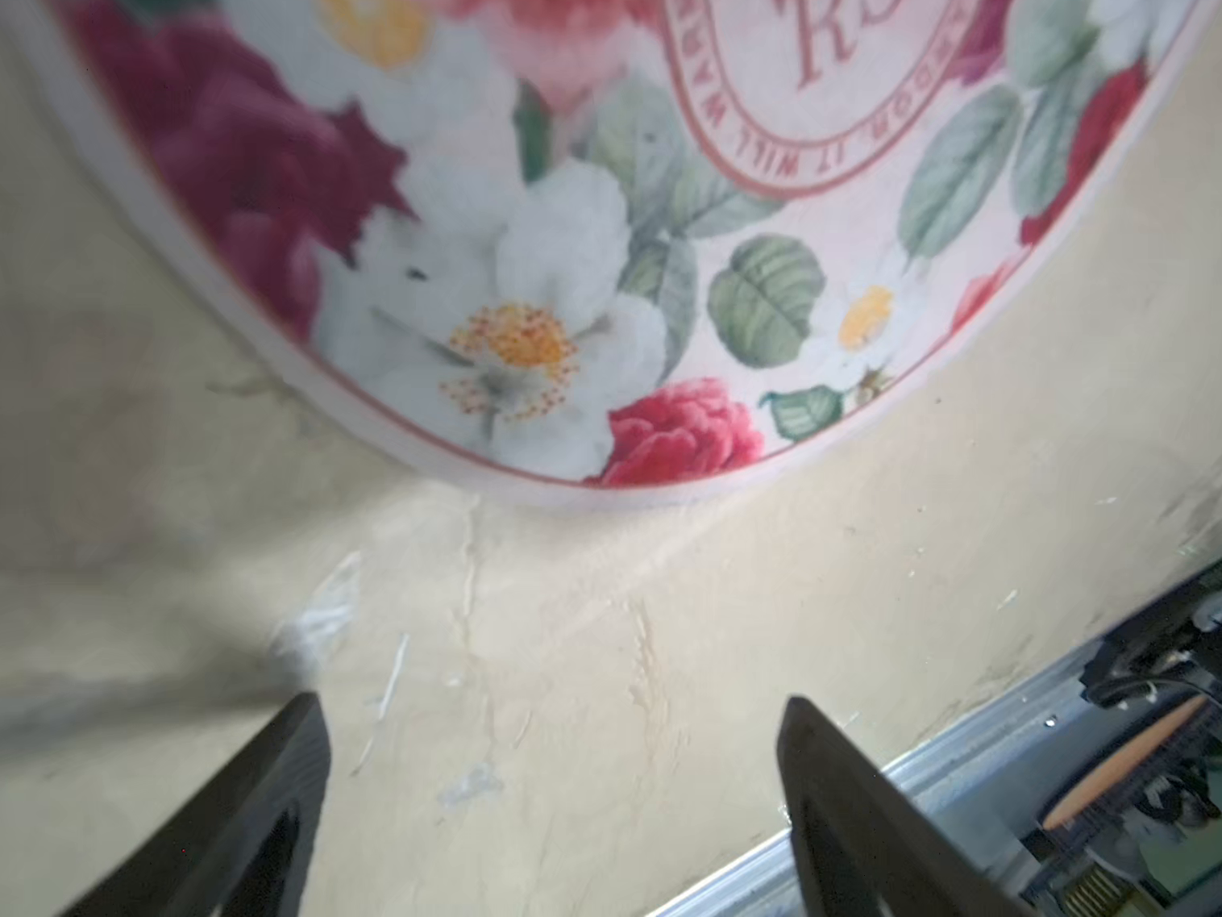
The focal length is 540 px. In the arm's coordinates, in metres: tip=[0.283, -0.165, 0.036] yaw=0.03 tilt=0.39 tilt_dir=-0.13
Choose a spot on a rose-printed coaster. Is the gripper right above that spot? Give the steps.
Rose-printed coaster: at (604, 213)
Where the gripper would land: (534, 621)
Offset right in the image ≈ 0.011 m
Offset up in the image ≈ 0.078 m
Image right, in the arm's axes = (cos(yaw), sin(yaw)) = (cos(0.03), sin(0.03)) = (1.000, 0.030)
Image up, in the arm's axes = (-sin(yaw), cos(yaw)) = (-0.030, 1.000)
Move = offset right * image right + offset up * image up = 0.011 * (1.000, 0.030) + 0.078 * (-0.030, 1.000) = (0.009, 0.078) m
Target = tip + move = (0.283, -0.165) + (0.009, 0.078) = (0.292, -0.087) m
Length of the move = sqrt(0.009^2 + 0.078^2) = 0.079 m
Lined up (within 0.02 m)? 0.079 >= 0.02, so no
